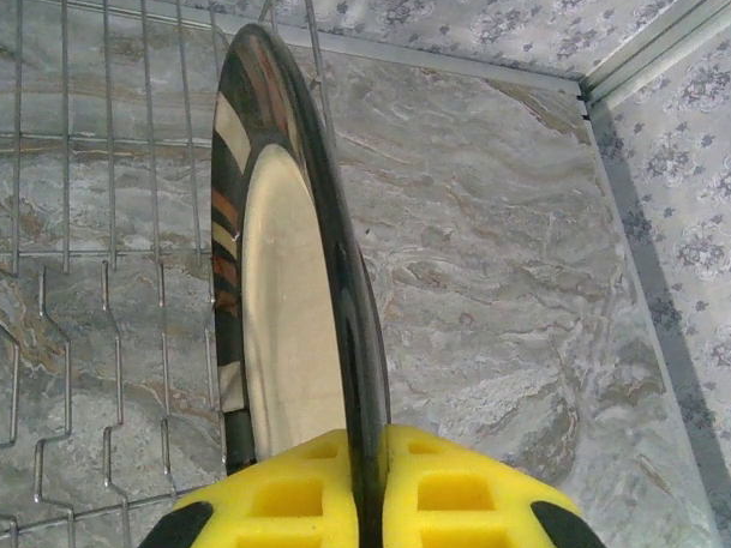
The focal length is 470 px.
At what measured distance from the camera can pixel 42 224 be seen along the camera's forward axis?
302 mm

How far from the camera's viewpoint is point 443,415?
374 mm

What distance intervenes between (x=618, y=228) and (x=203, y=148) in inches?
18.50

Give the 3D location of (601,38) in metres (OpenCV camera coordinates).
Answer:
(0.280, -0.279, 0.549)

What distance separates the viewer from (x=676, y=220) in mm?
552

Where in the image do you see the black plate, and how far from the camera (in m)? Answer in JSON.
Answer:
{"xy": [293, 297], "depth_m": 0.188}

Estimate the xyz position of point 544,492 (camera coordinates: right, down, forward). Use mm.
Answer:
(25, 31, 66)

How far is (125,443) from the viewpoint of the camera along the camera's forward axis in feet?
0.935

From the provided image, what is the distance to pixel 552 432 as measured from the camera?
1.348ft

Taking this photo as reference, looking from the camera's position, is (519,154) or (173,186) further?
(519,154)

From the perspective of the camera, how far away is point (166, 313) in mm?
316

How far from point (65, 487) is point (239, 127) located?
235 millimetres

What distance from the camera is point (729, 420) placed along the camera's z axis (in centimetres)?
50.7

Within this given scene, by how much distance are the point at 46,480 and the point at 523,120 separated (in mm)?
528

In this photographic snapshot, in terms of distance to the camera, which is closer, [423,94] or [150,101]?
[150,101]

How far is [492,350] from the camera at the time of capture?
16.20 inches

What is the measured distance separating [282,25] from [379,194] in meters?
0.186

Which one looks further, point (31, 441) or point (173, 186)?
point (173, 186)
